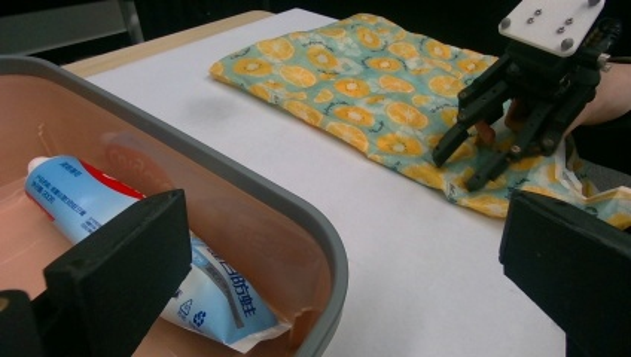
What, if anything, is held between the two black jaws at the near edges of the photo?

Nothing, they are open

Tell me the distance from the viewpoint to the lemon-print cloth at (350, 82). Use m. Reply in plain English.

Looking through the camera, the lemon-print cloth at (350, 82) is about 0.417 m away.

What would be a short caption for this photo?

Robot grippers with a tube and patterned fabric

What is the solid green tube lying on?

The tube is blue and white, not green; it's in a bin

